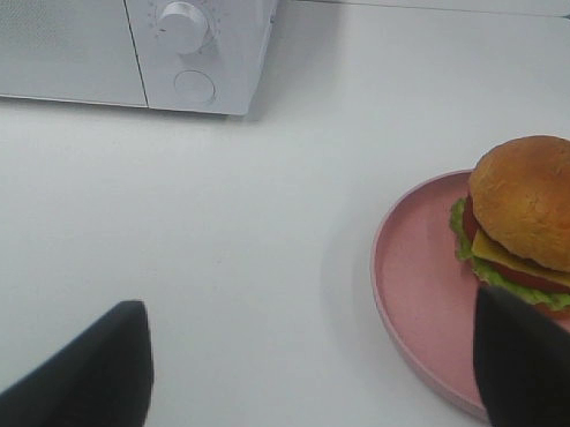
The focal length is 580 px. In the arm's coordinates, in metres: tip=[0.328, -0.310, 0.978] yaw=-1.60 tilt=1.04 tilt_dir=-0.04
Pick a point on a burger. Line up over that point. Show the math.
Burger: pixel (549, 218)
Spot straight below the gripper: below the picture
Error right in the picture: about 0.154 m
Error up in the picture: about 0.161 m
Picture right, in the arm's axes = (cos(yaw), sin(yaw)) = (cos(-1.60), sin(-1.60)) = (-0.029, -1.000)
Picture up, in the arm's axes = (-sin(yaw), cos(yaw)) = (1.000, -0.029)
Move = error right * picture right + error up * picture up = 0.154 * (-0.029, -1.000) + 0.161 * (1.000, -0.029) = (0.157, -0.159) m
Target = tip + move = (0.328, -0.310) + (0.157, -0.159) = (0.485, -0.469) m
Length of the move = sqrt(0.157^2 + (-0.159)^2) = 0.223 m
Lined up already (within 0.02 m)? 0.223 >= 0.02, so no
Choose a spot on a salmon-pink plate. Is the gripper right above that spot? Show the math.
Salmon-pink plate: pixel (426, 296)
Spot straight below the gripper: below the picture
Error right in the picture: about 0.095 m
Error up in the picture: about 0.151 m
Picture right, in the arm's axes = (cos(yaw), sin(yaw)) = (cos(-1.60), sin(-1.60)) = (-0.029, -1.000)
Picture up, in the arm's axes = (-sin(yaw), cos(yaw)) = (1.000, -0.029)
Move = error right * picture right + error up * picture up = 0.095 * (-0.029, -1.000) + 0.151 * (1.000, -0.029) = (0.148, -0.099) m
Target = tip + move = (0.328, -0.310) + (0.148, -0.099) = (0.476, -0.409) m
Length of the move = sqrt(0.148^2 + (-0.099)^2) = 0.178 m
Lined up (within 0.02 m)? 0.178 >= 0.02, so no
